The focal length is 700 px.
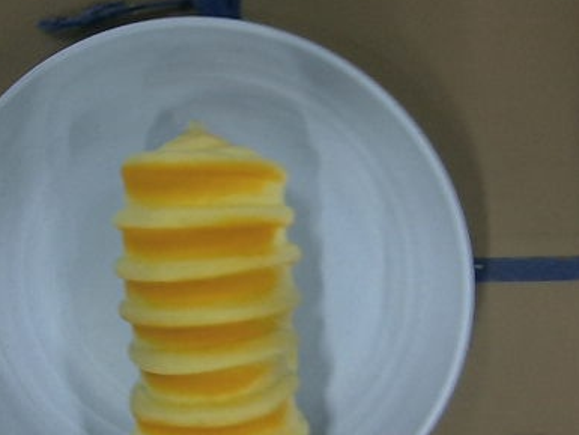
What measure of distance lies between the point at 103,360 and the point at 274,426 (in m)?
0.083

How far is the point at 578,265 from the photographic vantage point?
28.0 centimetres

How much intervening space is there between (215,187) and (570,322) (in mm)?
154

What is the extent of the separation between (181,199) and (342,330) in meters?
0.093

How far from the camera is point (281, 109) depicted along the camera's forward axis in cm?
26.7

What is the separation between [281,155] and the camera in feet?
0.892

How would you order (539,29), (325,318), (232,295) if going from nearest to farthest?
(232,295)
(539,29)
(325,318)

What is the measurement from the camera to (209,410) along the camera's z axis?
0.237 metres

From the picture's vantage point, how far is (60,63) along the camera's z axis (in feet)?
0.793

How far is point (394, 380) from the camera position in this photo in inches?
11.02

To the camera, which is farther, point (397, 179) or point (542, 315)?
point (542, 315)

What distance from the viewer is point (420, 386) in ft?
0.900

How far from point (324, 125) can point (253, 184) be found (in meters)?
0.044

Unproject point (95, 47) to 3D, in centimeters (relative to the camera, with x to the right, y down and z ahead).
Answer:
(-6.8, -6.0, 24.1)

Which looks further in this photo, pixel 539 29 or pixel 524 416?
pixel 524 416

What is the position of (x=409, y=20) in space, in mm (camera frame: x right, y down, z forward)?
(45, -73, 263)

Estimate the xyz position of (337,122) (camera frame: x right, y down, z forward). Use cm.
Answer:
(1.8, -3.6, 26.3)

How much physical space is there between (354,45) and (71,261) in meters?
0.141

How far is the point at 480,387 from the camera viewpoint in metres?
0.291

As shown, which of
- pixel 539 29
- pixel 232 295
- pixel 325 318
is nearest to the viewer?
pixel 232 295

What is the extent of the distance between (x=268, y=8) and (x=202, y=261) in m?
0.101

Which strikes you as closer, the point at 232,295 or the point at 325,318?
the point at 232,295

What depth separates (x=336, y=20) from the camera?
0.263 metres
